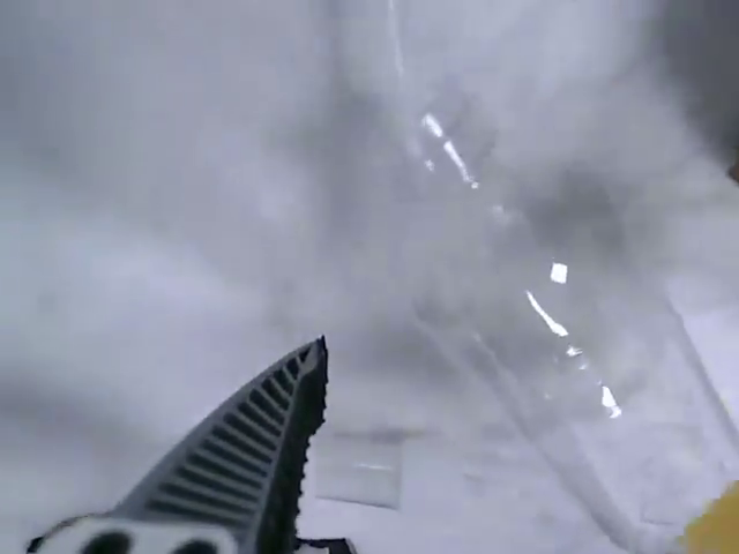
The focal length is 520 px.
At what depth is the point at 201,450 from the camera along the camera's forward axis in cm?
8.7

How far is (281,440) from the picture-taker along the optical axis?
0.09 metres

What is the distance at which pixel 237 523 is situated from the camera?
0.255 ft

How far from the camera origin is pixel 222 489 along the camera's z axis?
0.266ft

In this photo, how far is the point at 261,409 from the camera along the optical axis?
0.10m

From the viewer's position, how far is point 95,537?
0.225 ft

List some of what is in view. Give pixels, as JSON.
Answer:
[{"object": "clear plastic bottle", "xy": [508, 289]}]
